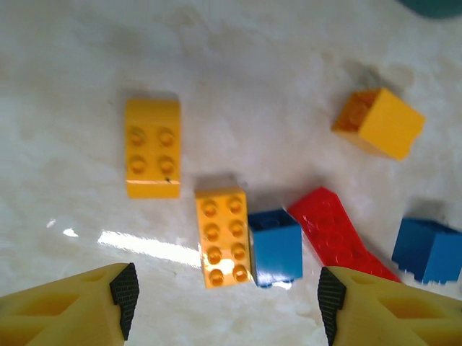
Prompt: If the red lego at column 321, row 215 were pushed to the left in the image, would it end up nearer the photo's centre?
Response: Yes

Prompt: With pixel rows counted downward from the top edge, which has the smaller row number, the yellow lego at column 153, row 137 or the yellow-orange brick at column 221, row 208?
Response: The yellow lego

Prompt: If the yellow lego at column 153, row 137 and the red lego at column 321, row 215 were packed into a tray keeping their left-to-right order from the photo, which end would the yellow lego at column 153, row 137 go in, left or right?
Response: Left

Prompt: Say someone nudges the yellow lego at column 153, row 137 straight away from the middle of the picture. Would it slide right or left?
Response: Left

